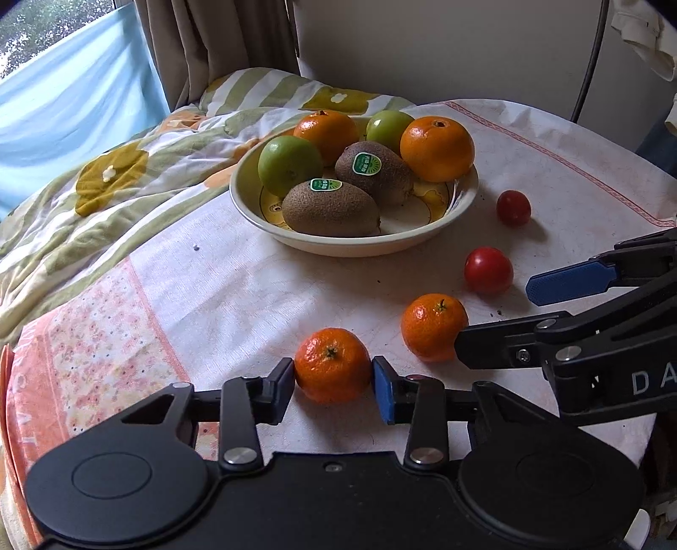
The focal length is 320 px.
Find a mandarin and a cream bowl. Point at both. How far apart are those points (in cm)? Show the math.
Mandarin: pixel (332, 371), depth ≈ 13.5 cm
Cream bowl: pixel (364, 246), depth ≈ 17.9 cm
Difference in the image plane ≈ 6.4 cm
Depth difference = 17.9 - 13.5 = 4.4 cm
Straight-line distance = sqrt(difference in the image plane^2 + depth difference^2) = sqrt(6.4^2 + 4.4^2) = 7.8 cm
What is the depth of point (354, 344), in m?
0.142
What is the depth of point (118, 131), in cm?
99.2
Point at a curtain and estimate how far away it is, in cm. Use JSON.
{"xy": [191, 47], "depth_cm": 77.3}
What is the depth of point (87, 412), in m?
0.156
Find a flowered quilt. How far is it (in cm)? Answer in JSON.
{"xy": [110, 178], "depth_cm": 65.1}
